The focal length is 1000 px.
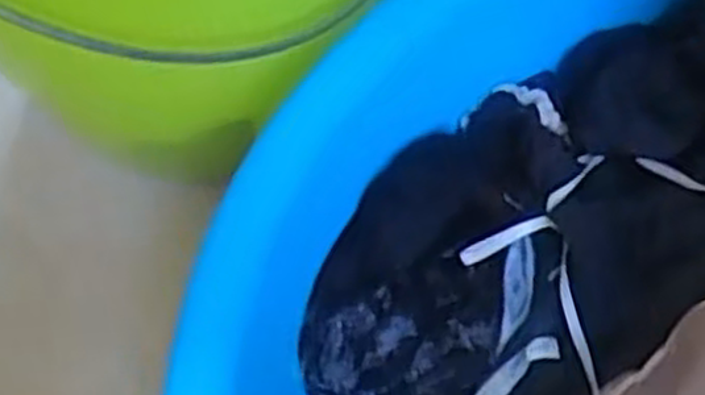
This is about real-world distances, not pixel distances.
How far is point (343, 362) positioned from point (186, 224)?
0.558ft

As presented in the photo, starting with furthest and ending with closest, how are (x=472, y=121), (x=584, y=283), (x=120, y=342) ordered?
(x=120, y=342) > (x=472, y=121) > (x=584, y=283)

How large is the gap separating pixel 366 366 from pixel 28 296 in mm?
243

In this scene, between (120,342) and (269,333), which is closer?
(269,333)

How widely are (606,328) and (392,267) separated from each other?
103 millimetres

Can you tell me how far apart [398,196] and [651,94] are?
131 mm

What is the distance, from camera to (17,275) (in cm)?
61.2

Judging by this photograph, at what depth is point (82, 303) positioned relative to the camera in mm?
605

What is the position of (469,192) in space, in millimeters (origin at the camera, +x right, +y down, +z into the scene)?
(58, -2, 488)

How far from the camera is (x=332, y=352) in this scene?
1.542 ft

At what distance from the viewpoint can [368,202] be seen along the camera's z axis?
480 mm

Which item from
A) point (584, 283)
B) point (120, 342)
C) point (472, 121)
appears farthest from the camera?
point (120, 342)

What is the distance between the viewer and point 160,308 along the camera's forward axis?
1.960 ft

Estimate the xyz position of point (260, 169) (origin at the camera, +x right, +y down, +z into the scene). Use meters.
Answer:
(-0.041, -0.013, 0.451)

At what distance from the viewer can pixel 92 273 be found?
607 millimetres

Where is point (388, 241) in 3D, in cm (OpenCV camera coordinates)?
(1.7, 2.1, 47.6)

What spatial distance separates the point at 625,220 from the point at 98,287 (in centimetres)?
31.8

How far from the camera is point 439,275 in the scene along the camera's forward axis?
48.7 centimetres

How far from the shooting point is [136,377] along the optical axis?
1.939 ft

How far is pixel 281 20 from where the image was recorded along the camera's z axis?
1.555 feet

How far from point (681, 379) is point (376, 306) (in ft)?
0.467

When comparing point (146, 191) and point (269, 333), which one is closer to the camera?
point (269, 333)

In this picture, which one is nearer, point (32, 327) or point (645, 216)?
point (645, 216)
